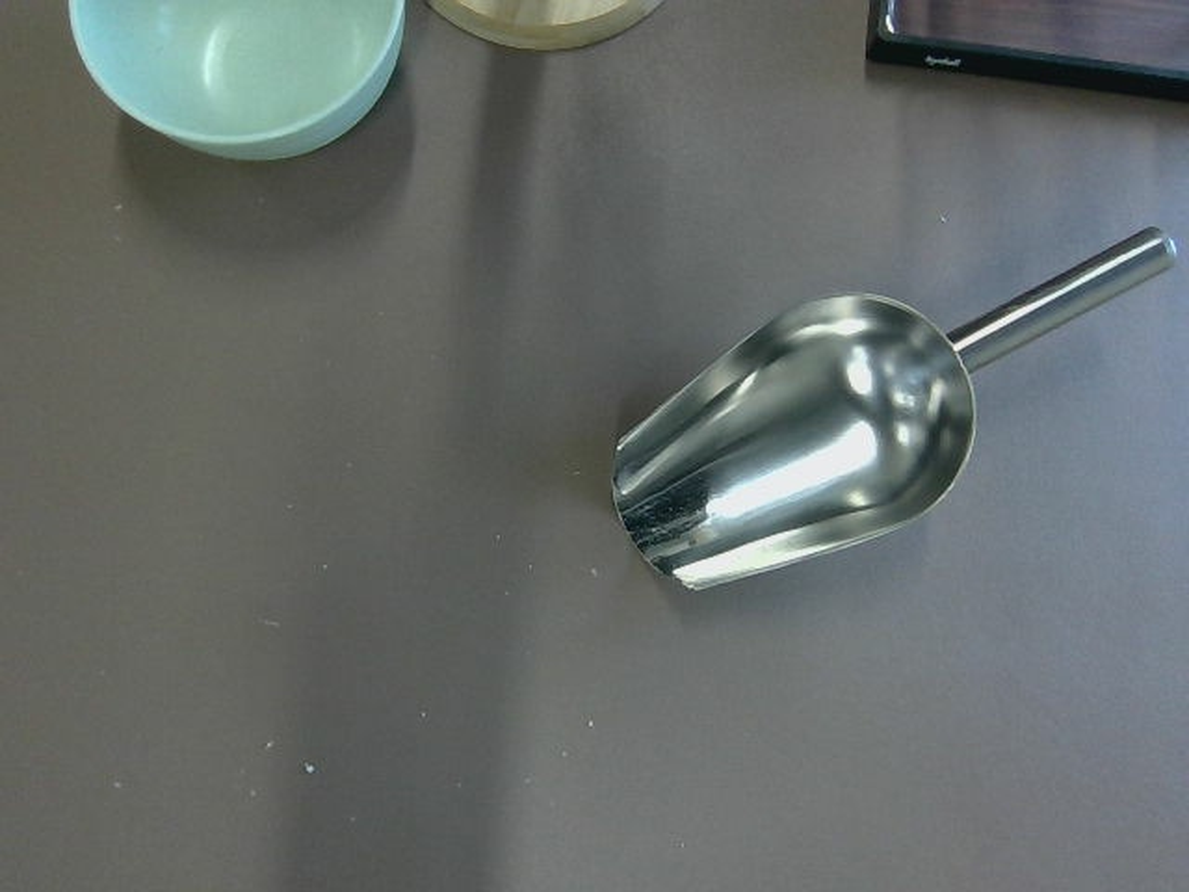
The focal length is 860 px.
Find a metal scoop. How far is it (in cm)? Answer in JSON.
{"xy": [799, 437], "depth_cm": 34.9}
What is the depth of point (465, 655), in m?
0.362
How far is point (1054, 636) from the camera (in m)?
0.365
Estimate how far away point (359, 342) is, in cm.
38.0
